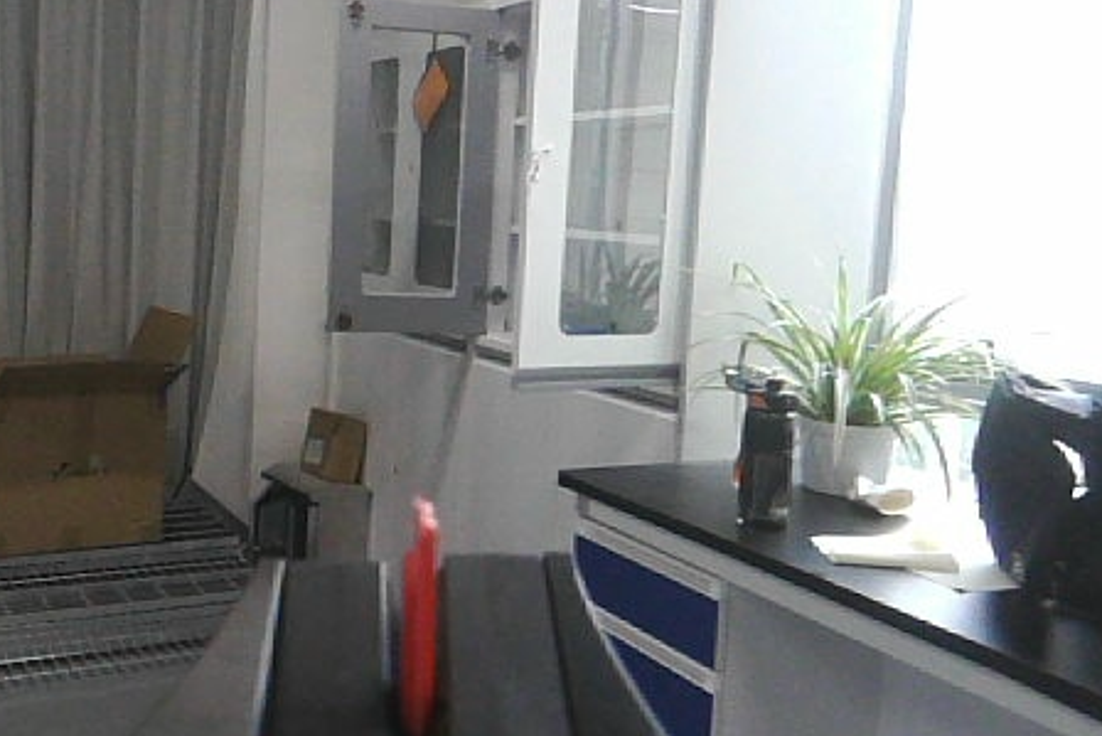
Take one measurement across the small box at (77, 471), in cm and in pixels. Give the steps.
Real size ≈ 52.3 cm
Opposite edges: (71, 354), (81, 546)
Size in the image = √((81 − 71)² + (546 − 354)²) = 192 px
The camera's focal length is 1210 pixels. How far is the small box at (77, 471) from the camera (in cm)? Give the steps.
Distance from the camera = focal length × real size ÷ size in the image = 1210 × 52.3 ÷ 192 = 329.6 cm
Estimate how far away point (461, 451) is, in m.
3.051
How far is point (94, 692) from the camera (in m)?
2.803
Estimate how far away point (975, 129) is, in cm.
258.2
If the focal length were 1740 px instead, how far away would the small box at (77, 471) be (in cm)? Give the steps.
Distance from the camera = focal length × real size ÷ size in the image = 1740 × 52.3 ÷ 192 = 474.0 cm
